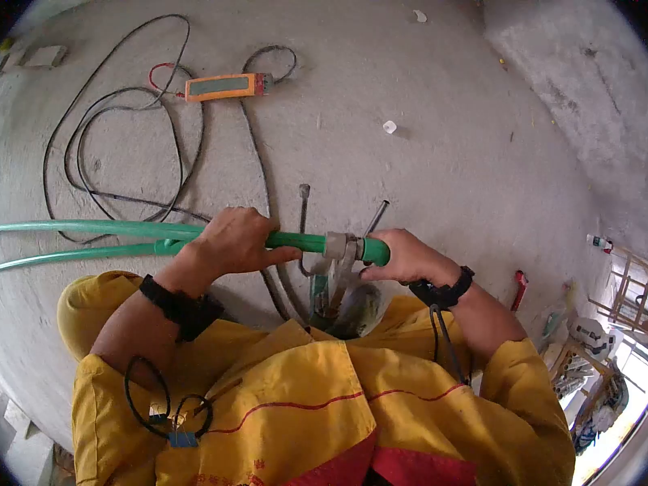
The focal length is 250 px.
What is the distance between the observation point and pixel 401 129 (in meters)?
0.559

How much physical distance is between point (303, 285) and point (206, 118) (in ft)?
1.519

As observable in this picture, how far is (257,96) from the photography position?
1.569 feet

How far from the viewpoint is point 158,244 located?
1.579 ft

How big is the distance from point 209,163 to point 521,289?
1.133m

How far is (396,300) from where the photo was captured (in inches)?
21.45

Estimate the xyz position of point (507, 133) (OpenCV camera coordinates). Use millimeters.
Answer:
(626, -377, 617)

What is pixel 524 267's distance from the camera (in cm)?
73.2

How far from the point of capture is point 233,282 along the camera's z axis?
22.58 inches

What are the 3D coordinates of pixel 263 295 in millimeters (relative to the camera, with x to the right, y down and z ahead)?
(-146, 125, 580)

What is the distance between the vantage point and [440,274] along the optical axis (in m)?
0.324

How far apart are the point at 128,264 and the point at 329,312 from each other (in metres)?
0.517

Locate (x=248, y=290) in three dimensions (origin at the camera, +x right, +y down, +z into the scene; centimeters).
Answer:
(-18.3, 11.5, 57.8)

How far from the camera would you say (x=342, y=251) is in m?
0.350

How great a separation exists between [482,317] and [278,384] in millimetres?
281

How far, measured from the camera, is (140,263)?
50.1 cm
